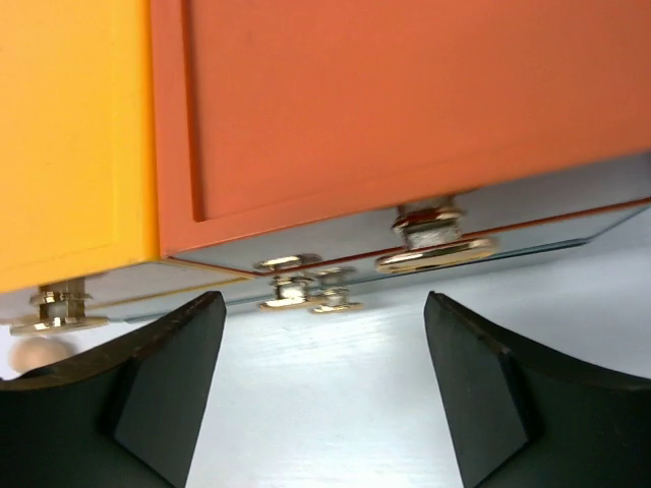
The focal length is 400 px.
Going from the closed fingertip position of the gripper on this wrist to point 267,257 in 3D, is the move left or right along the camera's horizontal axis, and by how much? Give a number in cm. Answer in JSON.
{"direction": "left", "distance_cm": 2.0}

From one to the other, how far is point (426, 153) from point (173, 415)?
0.305 ft

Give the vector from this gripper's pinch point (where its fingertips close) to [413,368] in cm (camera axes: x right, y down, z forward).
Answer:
(7.2, 7.8, 16.4)

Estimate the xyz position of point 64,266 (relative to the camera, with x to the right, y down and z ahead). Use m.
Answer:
(-0.087, 0.008, 0.135)

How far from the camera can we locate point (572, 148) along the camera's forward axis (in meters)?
0.090

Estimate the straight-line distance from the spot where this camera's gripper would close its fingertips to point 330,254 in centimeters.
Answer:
2.0

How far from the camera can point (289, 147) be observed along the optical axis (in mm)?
115

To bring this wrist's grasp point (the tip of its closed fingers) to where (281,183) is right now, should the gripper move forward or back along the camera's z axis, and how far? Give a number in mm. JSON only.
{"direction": "back", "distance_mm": 35}

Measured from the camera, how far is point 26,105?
0.512 feet

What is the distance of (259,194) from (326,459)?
281 mm

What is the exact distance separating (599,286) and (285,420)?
26.4 centimetres

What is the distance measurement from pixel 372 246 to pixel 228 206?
6.1 centimetres

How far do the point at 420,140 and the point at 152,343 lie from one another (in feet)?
0.269

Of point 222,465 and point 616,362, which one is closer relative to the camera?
point 616,362

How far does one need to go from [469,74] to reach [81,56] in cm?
13.9

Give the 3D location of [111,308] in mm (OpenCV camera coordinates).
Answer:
(-117, 37, 222)

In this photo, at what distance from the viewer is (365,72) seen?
0.111 m

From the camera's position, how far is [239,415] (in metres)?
0.352

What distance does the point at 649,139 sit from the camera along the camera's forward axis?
0.085m

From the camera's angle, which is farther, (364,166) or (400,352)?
(400,352)

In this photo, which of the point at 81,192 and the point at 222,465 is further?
the point at 222,465

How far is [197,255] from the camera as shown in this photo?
13.0 centimetres

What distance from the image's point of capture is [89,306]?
0.654 feet

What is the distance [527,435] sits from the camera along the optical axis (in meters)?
0.072

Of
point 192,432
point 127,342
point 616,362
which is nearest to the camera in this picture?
point 127,342

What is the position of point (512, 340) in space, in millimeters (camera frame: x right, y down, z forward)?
(45, 23, 94)

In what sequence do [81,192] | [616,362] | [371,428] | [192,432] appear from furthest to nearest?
[371,428] → [616,362] → [81,192] → [192,432]
